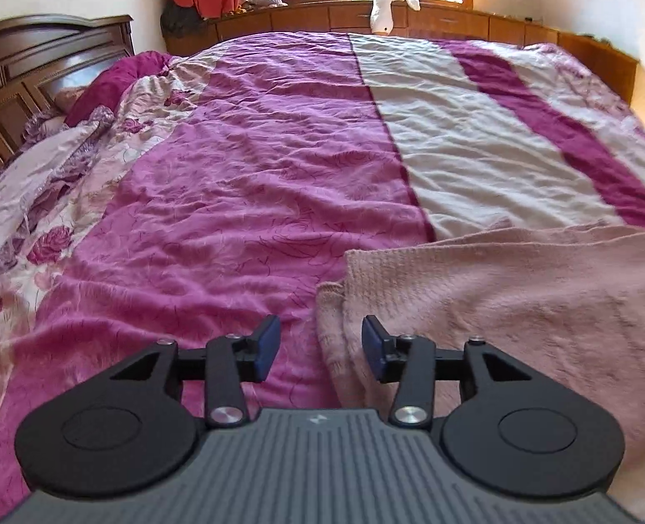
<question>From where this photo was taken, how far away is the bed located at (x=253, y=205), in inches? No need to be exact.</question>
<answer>14</answer>
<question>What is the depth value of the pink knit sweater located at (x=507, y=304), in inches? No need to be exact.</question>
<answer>8</answer>
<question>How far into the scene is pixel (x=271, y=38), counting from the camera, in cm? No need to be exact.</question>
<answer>91</answer>
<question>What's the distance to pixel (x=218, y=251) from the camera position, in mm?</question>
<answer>281</answer>
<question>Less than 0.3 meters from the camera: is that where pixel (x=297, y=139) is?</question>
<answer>Nope</answer>
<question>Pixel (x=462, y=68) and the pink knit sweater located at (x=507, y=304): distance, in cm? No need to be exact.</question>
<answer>76</answer>
